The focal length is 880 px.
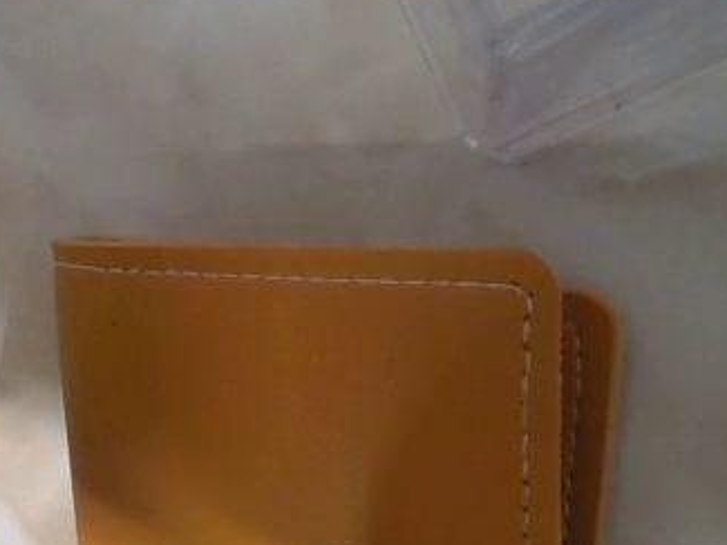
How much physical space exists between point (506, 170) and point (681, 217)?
0.020 metres

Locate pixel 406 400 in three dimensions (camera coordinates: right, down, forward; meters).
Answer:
(0.005, 0.014, 0.097)

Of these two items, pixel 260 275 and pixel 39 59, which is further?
pixel 39 59

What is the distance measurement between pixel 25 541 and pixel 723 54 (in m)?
0.136

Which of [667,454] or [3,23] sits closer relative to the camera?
[667,454]

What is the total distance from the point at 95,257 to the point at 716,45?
0.262 feet

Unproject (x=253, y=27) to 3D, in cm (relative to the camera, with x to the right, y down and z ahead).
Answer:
(-1.4, -3.2, 11.6)

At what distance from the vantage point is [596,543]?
0.102 meters

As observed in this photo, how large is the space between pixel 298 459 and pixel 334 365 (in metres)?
0.013

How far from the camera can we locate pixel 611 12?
0.320 ft

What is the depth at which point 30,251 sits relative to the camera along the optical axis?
0.141 metres

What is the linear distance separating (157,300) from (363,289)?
0.101 feet

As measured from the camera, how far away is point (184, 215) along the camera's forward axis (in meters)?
0.126

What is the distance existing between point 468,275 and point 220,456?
0.042 m

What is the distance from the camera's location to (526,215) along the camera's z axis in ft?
0.345

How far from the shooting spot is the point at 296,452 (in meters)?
0.105

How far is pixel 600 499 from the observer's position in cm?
10.2

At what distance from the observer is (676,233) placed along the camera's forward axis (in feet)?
0.323

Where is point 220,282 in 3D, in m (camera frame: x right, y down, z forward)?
(-0.018, 0.001, 0.108)

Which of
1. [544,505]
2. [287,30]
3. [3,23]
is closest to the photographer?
[544,505]

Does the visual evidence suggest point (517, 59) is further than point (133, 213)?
No

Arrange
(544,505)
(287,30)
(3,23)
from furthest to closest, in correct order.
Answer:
(3,23)
(287,30)
(544,505)

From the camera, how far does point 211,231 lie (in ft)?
0.409
